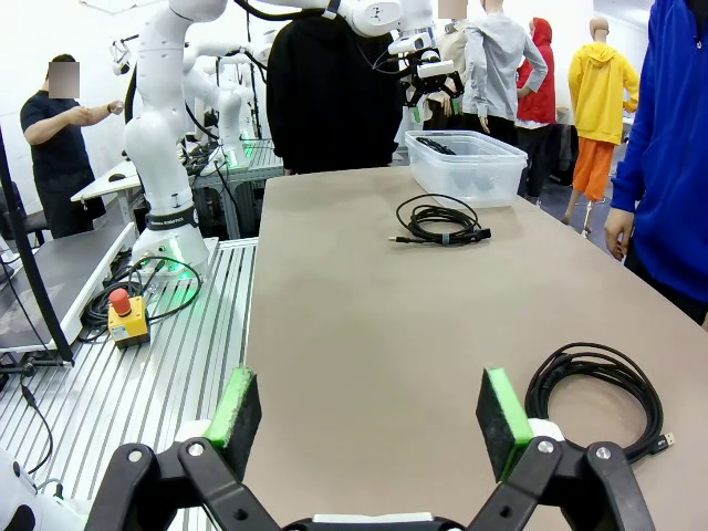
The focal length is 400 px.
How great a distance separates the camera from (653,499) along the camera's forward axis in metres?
0.226

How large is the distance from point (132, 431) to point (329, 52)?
1.087m

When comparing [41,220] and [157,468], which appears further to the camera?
[41,220]

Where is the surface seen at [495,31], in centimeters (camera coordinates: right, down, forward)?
(72.5, -129.0, 172.5)

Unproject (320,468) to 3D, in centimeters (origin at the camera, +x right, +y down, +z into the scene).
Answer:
(-3.0, 15.7, 30.1)

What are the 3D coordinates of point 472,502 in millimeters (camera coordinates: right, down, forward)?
(89, 173, 263)

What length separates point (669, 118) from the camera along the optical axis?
1.640ft

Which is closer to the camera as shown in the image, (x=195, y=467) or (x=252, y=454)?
(x=195, y=467)

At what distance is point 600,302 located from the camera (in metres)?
0.481

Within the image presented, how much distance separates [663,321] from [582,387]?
208mm

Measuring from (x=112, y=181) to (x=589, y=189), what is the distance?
10.730 ft

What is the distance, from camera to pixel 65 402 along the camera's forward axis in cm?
53.5

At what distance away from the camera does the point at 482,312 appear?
483 mm

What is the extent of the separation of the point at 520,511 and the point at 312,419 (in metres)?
0.295

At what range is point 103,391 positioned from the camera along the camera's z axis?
567 mm

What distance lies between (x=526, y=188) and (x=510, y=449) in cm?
375.1

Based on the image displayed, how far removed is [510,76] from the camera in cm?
184.4

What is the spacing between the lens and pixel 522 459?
0.297ft

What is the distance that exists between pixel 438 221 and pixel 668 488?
60.6 cm

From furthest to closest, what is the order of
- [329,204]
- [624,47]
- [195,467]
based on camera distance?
[624,47] → [329,204] → [195,467]

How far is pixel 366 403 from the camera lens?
363 millimetres

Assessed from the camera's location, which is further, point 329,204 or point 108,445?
point 329,204

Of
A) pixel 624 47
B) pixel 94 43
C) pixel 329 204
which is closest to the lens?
pixel 329 204
